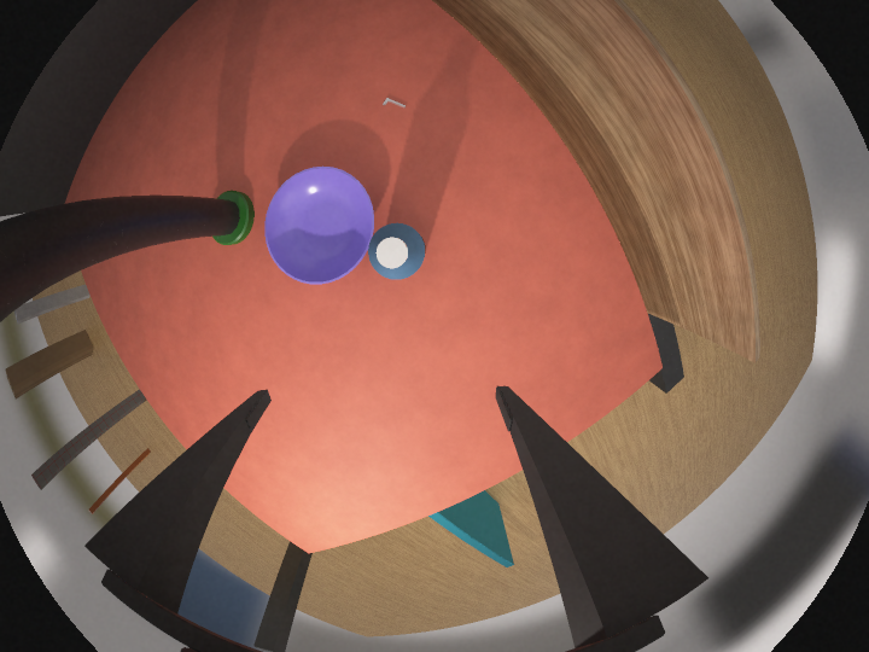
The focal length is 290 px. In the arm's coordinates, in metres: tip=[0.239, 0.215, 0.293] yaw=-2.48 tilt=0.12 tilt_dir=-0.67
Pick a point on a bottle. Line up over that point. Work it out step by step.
Bottle: pixel (396, 251)
Spot straight below the gripper: (411, 285)
Error right in the picture ≈ -0.007 m
Error up in the picture ≈ 0.055 m
Picture right, in the arm's axes = (cos(yaw), sin(yaw)) = (cos(-2.48), sin(-2.48)) = (-0.789, -0.614)
Picture up, in the arm's axes = (-sin(yaw), cos(yaw)) = (0.614, -0.789)
Move = error right × picture right + error up × picture up = -0.007 × (-0.789, -0.614) + 0.055 × (0.614, -0.789) = (0.039, -0.039) m
New position = tip + move = (0.239, 0.215) + (0.039, -0.039) = (0.278, 0.176) m
Distance to move = √(0.039² + (-0.039)²) = 0.055 m
Lined up before moving (within 0.02 m)? 0.055 ≥ 0.02, so no
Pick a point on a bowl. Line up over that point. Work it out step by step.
Bowl: pixel (319, 225)
Spot straight below the gripper: (411, 285)
Error right in the picture ≈ -0.135 m
Error up in the picture ≈ 0.097 m
Picture right, in the arm's axes = (cos(yaw), sin(yaw)) = (cos(-2.48), sin(-2.48)) = (-0.789, -0.614)
Picture up, in the arm's axes = (-sin(yaw), cos(yaw)) = (0.614, -0.789)
Move = error right × picture right + error up × picture up = -0.135 × (-0.789, -0.614) + 0.097 × (0.614, -0.789) = (0.166, 0.006) m
New position = tip + move = (0.239, 0.215) + (0.166, 0.006) = (0.405, 0.221) m
Distance to move = √(0.166² + 0.006²) = 0.166 m
Lined up before moving (within 0.02 m)? 0.166 ≥ 0.02, so no
